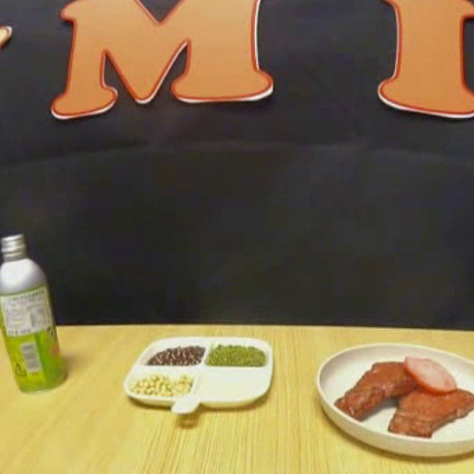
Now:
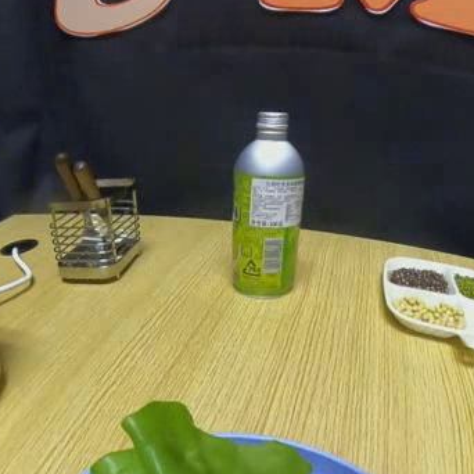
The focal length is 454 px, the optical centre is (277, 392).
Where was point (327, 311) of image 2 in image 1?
[81, 397]
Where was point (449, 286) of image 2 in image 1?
[203, 357]
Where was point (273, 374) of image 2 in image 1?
[13, 453]
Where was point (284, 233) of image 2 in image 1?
[35, 337]
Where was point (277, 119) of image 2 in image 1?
[15, 242]
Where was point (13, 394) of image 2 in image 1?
out of view
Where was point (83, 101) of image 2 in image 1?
out of view
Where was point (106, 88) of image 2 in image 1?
out of view
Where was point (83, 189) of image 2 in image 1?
out of view
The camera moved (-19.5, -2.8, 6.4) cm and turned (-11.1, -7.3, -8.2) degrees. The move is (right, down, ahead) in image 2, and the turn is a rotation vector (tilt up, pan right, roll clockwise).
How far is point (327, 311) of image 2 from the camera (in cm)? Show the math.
Match in image 1: (81, 397)
Lens distortion: too large to triangulate
Depth by eye ≈ 41.9 cm
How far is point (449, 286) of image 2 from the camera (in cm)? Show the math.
Match in image 1: (203, 357)
Lens distortion: too large to triangulate
Depth by eye ≈ 45.8 cm
